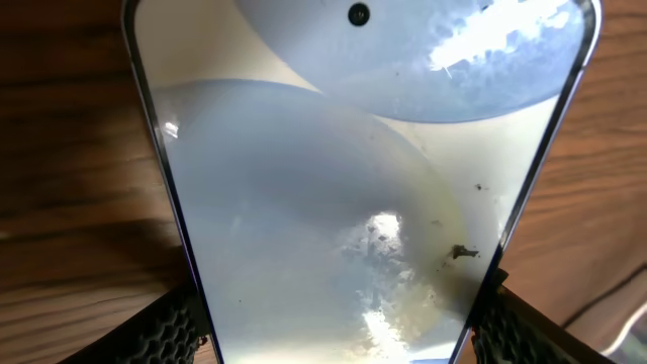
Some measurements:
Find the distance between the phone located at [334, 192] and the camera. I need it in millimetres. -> 71 mm
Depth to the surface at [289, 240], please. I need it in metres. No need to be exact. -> 0.08 m
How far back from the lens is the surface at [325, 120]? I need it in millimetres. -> 64 mm
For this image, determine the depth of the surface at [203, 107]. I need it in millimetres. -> 62 mm
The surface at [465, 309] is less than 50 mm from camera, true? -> no
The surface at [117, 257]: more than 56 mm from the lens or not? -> yes
